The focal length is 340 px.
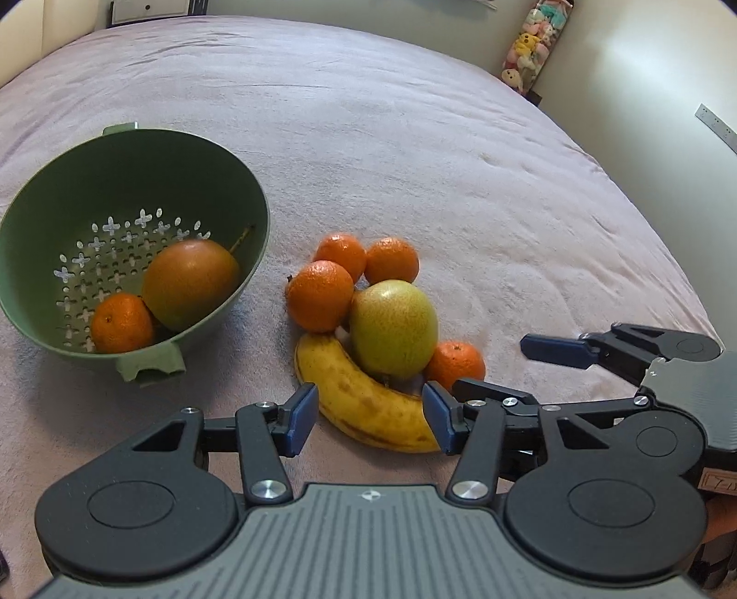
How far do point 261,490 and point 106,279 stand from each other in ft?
0.829

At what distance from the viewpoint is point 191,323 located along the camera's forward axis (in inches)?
7.61

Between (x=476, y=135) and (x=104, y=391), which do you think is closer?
(x=104, y=391)

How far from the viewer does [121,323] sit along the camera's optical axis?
0.172 meters

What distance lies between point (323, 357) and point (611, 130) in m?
2.177

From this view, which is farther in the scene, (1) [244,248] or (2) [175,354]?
(1) [244,248]

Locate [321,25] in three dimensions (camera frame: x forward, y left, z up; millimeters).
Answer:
(1071, 204, 1184)

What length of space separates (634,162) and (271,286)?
204.1 cm

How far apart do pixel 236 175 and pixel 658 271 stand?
0.804 meters

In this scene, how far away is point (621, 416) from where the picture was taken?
0.112m

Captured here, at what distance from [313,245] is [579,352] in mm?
232

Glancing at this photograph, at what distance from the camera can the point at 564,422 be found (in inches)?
3.33

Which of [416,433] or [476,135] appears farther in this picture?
[476,135]

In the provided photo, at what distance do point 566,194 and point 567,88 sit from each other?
1885 mm

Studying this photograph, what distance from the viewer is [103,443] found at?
15.6 centimetres

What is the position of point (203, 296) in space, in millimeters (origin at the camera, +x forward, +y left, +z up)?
(190, 100, 7)

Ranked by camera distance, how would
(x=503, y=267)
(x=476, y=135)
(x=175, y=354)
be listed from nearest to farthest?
(x=175, y=354)
(x=503, y=267)
(x=476, y=135)

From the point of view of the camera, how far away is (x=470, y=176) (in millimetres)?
472

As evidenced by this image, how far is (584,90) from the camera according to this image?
1543 millimetres

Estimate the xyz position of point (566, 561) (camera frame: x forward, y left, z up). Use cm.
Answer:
(3.7, -3.1, -4.1)

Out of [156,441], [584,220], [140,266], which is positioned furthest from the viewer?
[584,220]

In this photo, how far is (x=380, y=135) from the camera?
1.557 ft

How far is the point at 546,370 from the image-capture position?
293 millimetres
